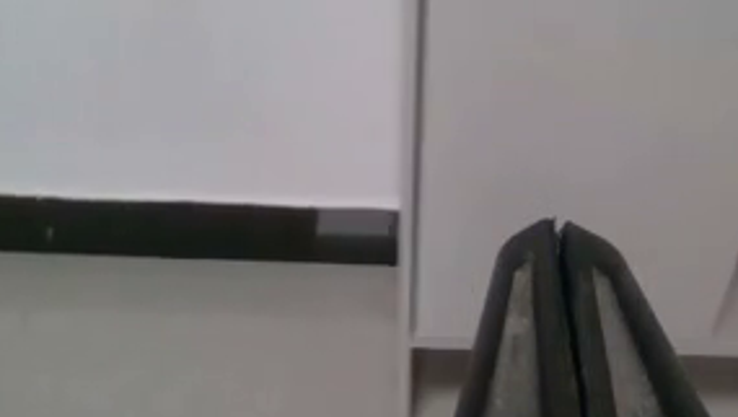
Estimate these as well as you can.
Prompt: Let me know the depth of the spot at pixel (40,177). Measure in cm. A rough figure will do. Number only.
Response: 76

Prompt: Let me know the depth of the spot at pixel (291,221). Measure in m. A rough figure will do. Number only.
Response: 0.76

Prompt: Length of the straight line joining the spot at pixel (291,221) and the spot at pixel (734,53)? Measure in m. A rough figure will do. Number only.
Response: 0.43

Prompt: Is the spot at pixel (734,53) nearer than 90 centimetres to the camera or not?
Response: yes

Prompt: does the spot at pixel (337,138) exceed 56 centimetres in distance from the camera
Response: yes

